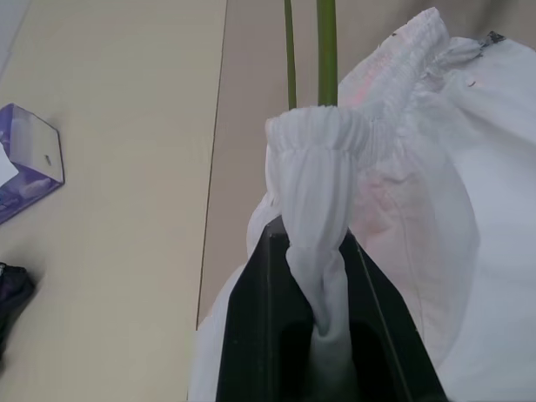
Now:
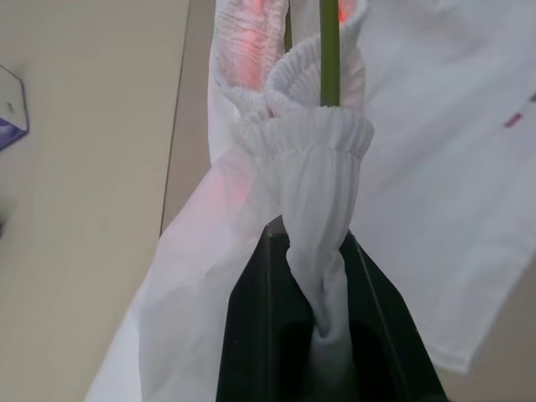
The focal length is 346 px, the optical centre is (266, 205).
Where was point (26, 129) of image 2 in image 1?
[62, 180]
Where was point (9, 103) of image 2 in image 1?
[46, 156]
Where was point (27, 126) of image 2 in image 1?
[63, 178]
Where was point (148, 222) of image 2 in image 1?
[181, 278]
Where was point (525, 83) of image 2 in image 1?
out of view
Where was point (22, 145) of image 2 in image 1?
[57, 196]
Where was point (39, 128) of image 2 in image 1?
[74, 179]
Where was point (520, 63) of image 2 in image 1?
out of view
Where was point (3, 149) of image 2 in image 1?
[40, 200]
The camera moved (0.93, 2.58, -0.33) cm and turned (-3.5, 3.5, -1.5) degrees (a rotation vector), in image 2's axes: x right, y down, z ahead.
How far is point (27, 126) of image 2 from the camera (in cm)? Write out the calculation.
Match in image 1: (63, 178)
Lens distortion: small
Without the rotation = (63, 178) rotated by (3.5, -3.5, 1.5) degrees = (33, 149)
Parallax in y = 149 − 126 = 23 px
Pixels from centre = 149 − 205 = -56 px
Depth = (focal length × move down − pixels from centre × move ahead) / parallax = (346 × 2.58 − (-56) × (-0.33)) / 23 = (892.68 − 18.48) / 23 = 874.2 / 23 = 38.0 cm
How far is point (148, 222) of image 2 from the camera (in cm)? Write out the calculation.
Match in image 1: (181, 278)
Lens distortion: small
Without the rotation = (181, 278) rotated by (3.5, -3.5, 1.5) degrees = (158, 255)
Parallax in y = 255 − 222 = 33 px
Pixels from centre = 255 − 205 = 50 px
Depth = (focal length × move down − pixels from centre × move ahead) / parallax = (346 × 2.58 − 50 × (-0.33)) / 33 = (892.68 − (-16.5)) / 33 = 909.18 / 33 = 27.6 cm
